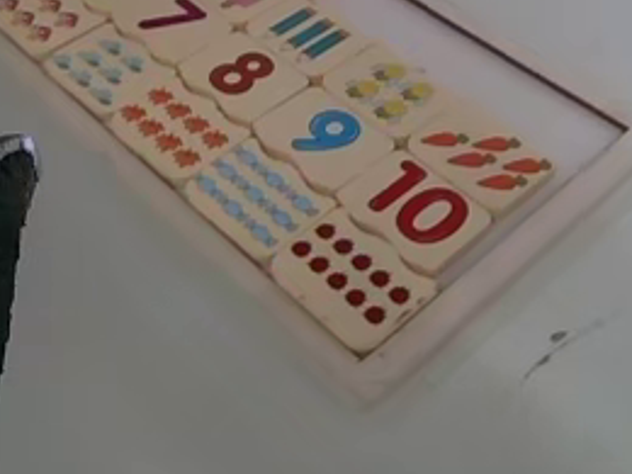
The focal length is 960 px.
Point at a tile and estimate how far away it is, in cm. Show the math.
Location: (346, 275)
Opposite edges: (303, 234), (400, 326)
Span in pixels = √((400 - 303)² + (326 - 234)²) = 134 px
Actual span ≈ 3.5 cm
Distance = focal length × actual span / span in pixels = 960 × 3.5 / 134 = 25.1 cm
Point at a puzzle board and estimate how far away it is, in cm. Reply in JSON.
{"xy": [373, 159], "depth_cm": 26.7}
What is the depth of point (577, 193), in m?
0.259
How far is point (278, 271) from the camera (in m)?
0.241
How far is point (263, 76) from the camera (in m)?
0.293
